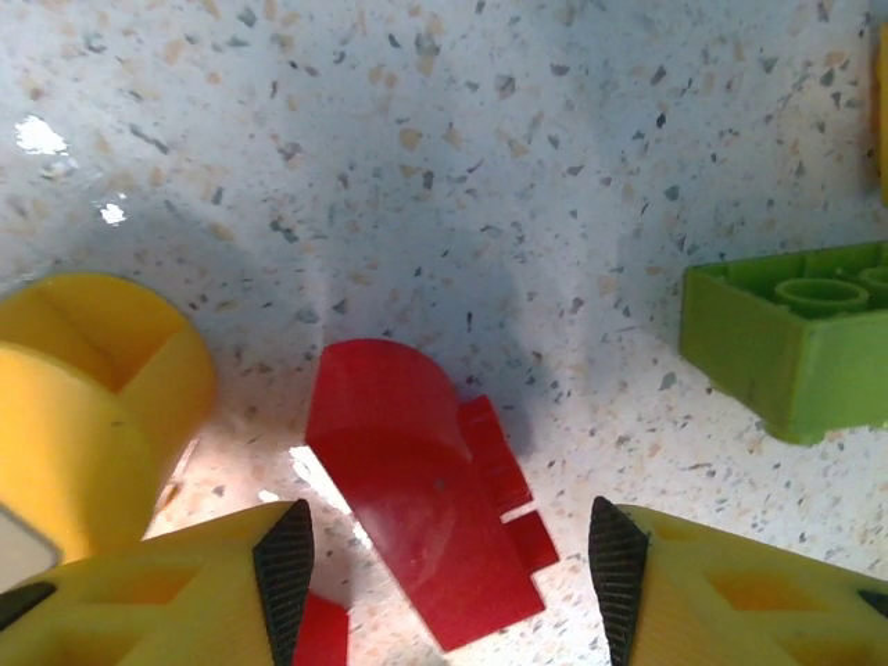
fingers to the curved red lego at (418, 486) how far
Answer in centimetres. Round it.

2 cm.

